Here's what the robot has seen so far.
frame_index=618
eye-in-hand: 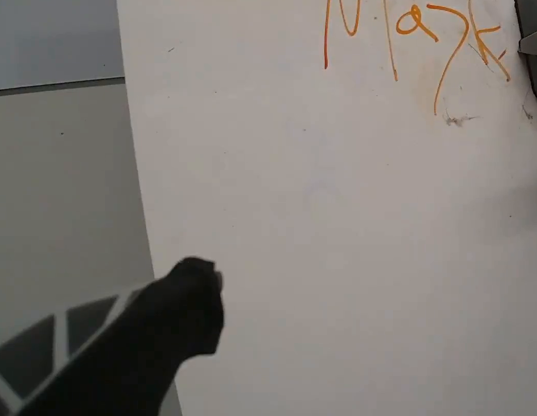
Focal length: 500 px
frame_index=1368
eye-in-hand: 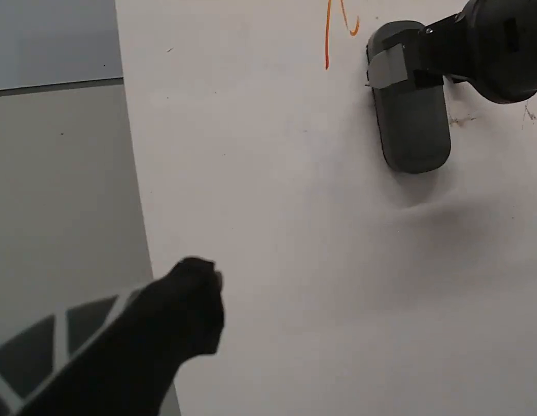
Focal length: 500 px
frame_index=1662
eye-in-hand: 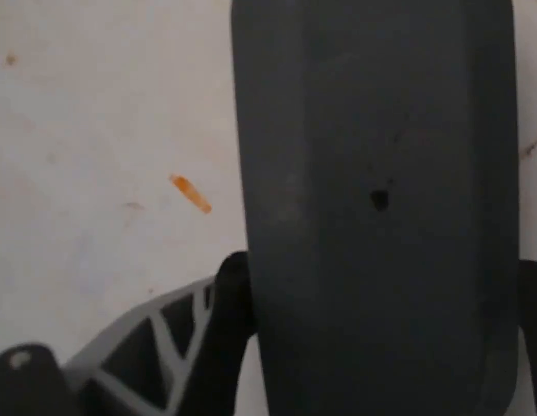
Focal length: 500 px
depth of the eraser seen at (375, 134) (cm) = 9.3
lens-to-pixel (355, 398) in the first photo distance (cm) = 42.2
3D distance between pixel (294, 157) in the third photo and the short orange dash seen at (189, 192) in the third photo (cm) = 3.7
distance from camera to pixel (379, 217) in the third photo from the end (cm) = 41.6
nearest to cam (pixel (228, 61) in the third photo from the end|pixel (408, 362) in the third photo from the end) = pixel (228, 61) in the third photo from the end
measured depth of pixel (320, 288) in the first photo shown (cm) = 40.8
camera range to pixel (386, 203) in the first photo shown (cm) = 41.7
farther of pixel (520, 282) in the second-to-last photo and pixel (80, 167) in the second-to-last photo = pixel (80, 167) in the second-to-last photo
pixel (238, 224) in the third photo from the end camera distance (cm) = 38.9
